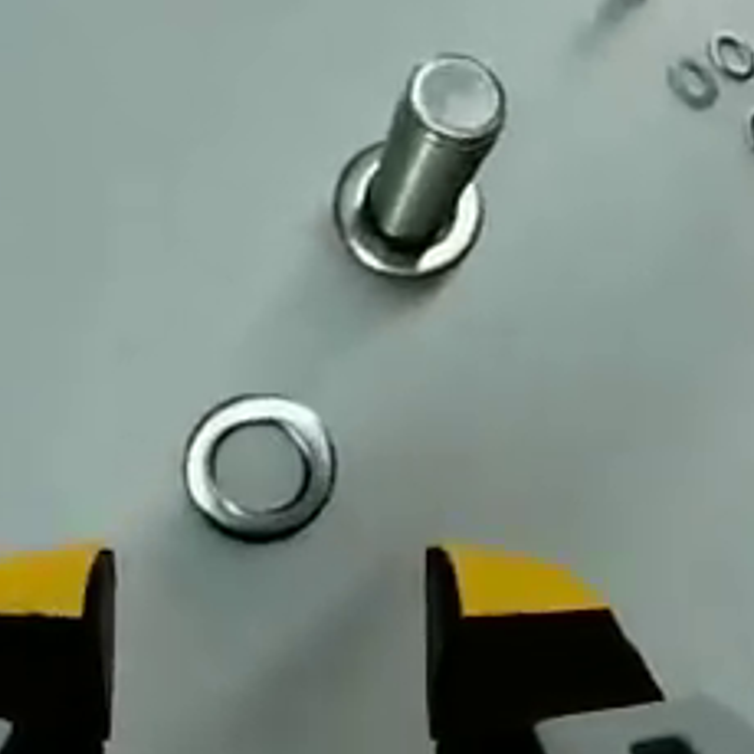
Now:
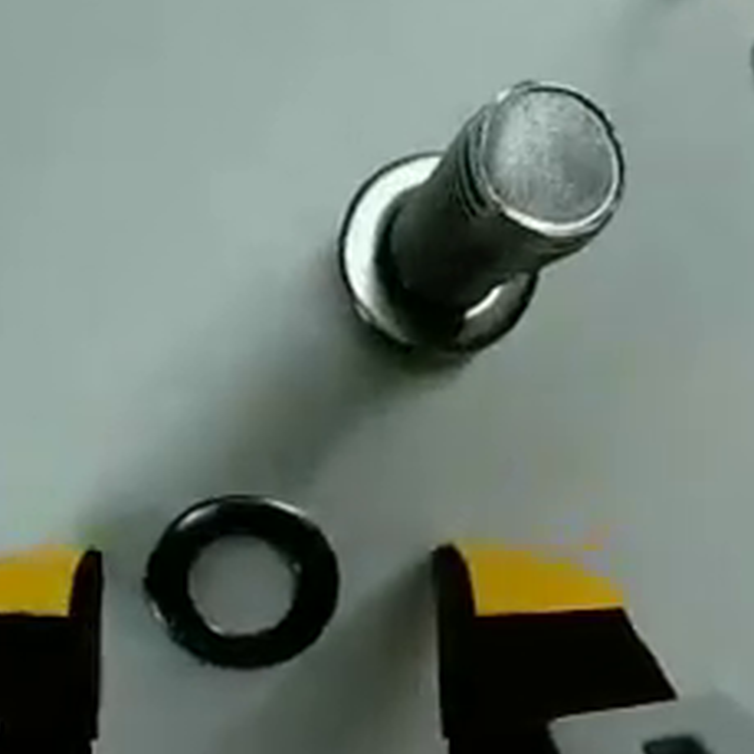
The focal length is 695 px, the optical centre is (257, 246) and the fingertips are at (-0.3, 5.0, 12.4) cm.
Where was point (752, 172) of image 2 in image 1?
[672, 171]
